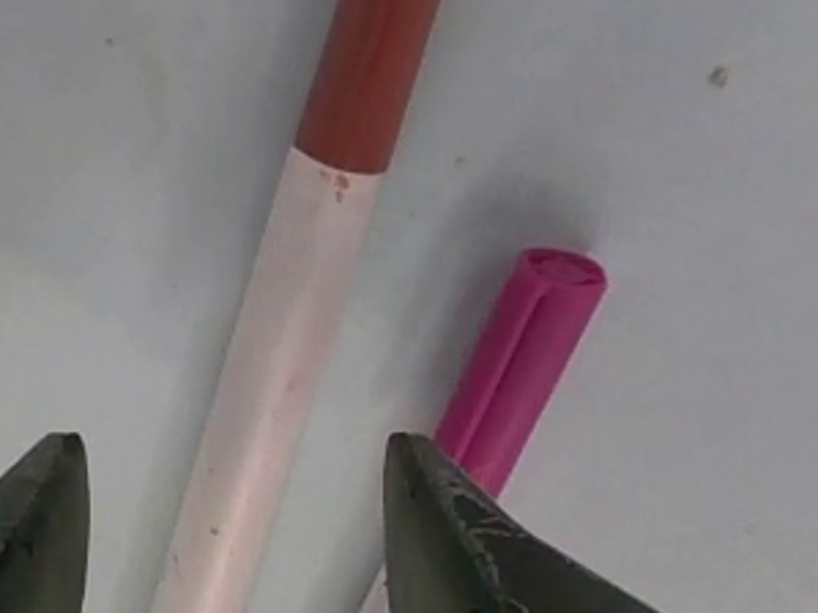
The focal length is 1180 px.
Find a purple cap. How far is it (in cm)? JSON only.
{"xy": [556, 285], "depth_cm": 15.3}
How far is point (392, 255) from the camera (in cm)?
16.3
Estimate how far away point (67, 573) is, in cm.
12.2
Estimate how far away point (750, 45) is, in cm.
15.2
